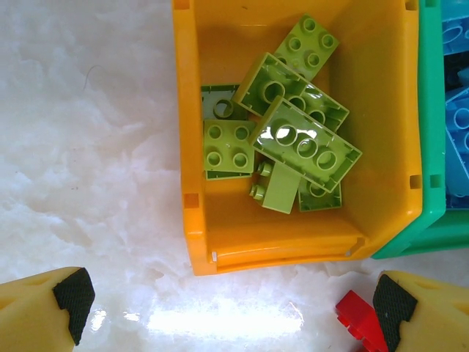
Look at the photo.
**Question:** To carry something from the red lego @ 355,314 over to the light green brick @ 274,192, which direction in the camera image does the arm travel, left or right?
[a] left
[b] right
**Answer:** [a]

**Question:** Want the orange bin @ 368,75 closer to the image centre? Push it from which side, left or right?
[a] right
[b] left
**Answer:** [a]

